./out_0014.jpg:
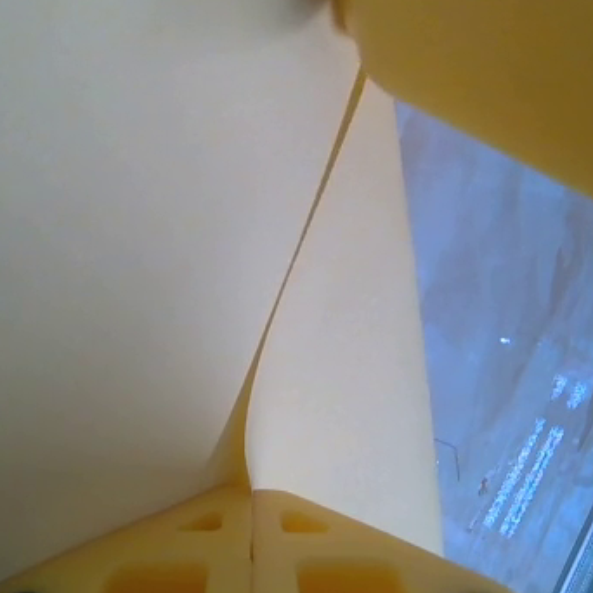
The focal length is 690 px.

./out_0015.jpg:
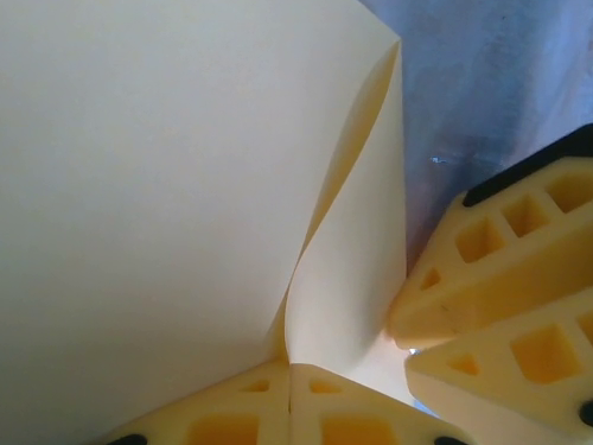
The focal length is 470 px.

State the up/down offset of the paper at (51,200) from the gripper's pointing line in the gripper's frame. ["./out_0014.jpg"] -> 5.1cm up
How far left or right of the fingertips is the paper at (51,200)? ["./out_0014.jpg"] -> 1.8cm left
